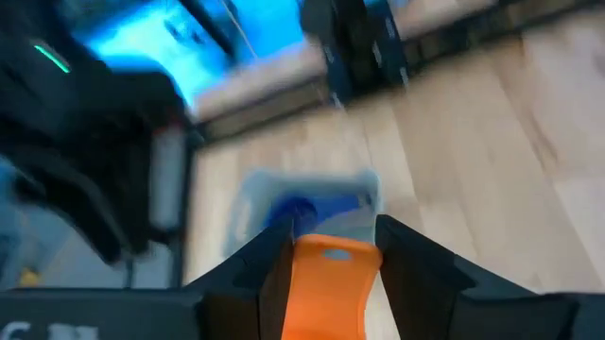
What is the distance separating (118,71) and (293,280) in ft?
0.461

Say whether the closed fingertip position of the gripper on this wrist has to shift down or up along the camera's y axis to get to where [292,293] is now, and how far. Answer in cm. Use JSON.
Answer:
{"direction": "down", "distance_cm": 2.2}

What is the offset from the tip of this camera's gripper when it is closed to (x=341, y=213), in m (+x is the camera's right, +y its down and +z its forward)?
(0.033, 0.029, 0.253)

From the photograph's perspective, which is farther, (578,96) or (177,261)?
(177,261)

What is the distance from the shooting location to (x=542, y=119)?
35.8 cm

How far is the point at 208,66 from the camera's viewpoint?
7.256ft

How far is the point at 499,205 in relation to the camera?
13.50 inches

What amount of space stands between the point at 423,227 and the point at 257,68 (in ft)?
1.431

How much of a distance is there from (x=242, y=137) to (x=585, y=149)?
48.5 cm

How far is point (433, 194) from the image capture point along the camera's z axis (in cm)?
38.0

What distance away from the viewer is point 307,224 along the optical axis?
0.382 metres

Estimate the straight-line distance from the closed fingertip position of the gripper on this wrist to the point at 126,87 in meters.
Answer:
0.131

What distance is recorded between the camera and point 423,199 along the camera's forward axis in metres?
0.382

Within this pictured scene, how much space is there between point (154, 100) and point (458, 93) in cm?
39.1

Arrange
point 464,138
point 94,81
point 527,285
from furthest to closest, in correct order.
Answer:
point 464,138 → point 527,285 → point 94,81

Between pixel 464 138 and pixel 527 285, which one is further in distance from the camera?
pixel 464 138

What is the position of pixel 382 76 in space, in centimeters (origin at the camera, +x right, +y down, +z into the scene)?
(11.5, -14.5, 45.7)

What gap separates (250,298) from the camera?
55 millimetres

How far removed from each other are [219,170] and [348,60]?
0.966ft

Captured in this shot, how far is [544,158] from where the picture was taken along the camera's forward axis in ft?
1.120

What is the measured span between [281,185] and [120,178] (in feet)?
0.810

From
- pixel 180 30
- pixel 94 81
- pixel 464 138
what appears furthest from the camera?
pixel 180 30

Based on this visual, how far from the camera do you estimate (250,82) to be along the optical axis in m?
0.600

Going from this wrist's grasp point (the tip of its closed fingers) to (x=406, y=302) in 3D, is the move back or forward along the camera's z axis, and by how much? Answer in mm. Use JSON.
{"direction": "back", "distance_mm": 29}

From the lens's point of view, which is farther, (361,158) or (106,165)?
(361,158)

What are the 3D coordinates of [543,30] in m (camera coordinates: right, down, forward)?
(0.313, -0.188, 0.399)

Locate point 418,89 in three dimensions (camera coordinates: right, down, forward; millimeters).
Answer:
(165, -123, 446)
